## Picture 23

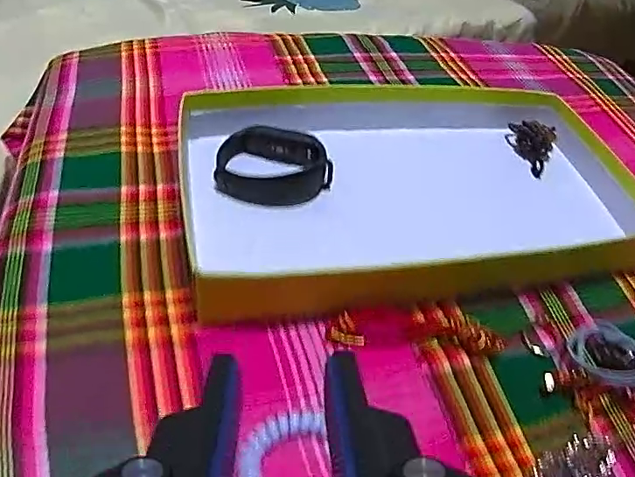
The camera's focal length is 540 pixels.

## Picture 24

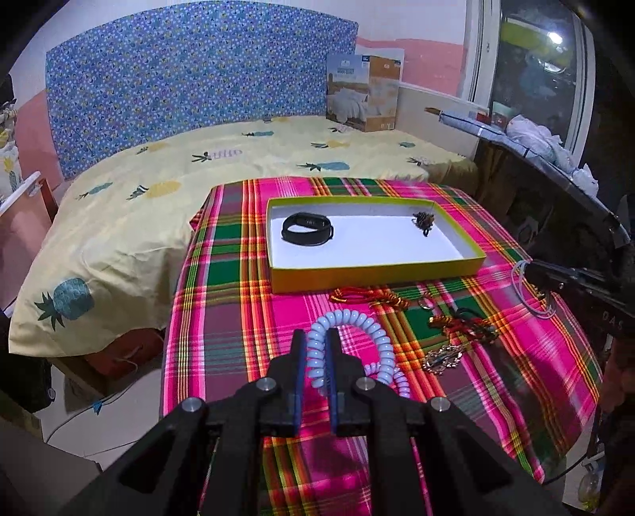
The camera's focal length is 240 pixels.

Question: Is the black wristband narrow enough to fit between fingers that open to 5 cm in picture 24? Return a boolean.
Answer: False

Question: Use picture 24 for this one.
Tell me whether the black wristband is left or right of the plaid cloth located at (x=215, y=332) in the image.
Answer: Right.

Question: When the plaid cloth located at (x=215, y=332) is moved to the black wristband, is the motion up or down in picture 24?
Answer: Up.

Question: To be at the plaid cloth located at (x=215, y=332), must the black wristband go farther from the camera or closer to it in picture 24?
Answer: Closer.

